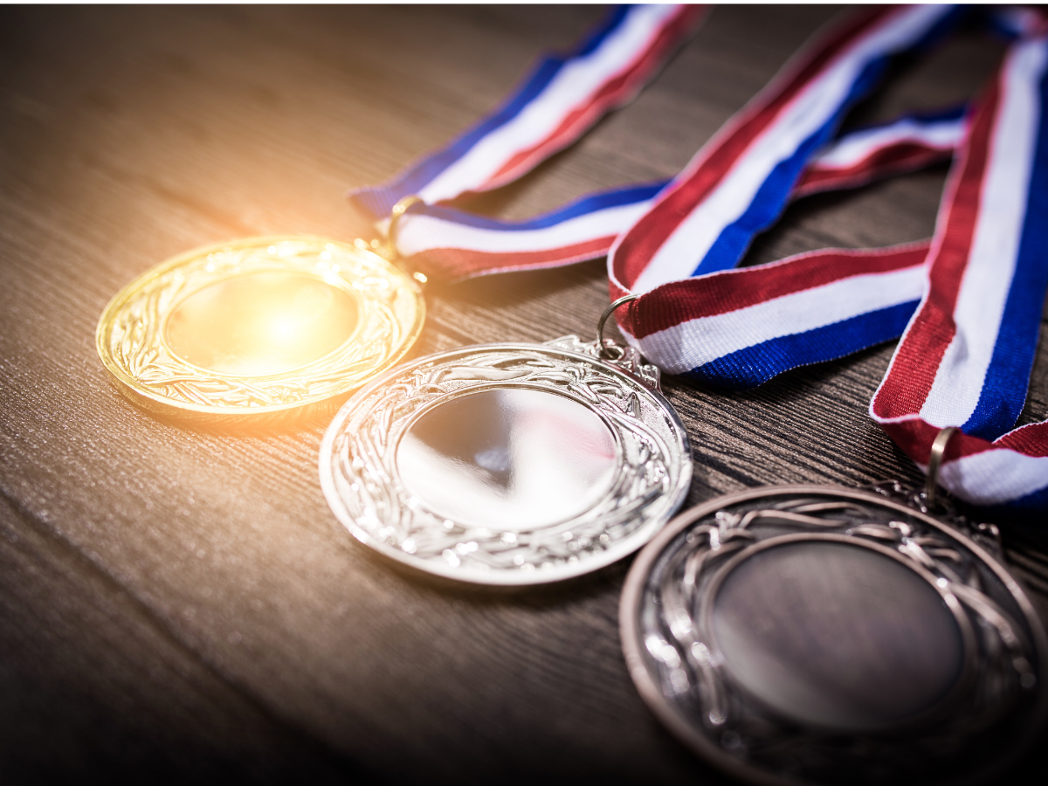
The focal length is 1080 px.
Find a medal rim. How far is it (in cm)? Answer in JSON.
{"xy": [499, 575], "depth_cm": 17.2}
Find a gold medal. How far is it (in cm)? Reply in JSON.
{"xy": [258, 330], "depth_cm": 21.8}
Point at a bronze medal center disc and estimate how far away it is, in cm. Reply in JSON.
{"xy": [837, 636], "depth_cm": 16.4}
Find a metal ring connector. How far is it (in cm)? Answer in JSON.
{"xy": [936, 462], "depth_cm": 18.0}
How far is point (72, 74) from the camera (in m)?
0.32
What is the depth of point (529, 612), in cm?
17.4
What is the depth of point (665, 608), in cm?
16.8
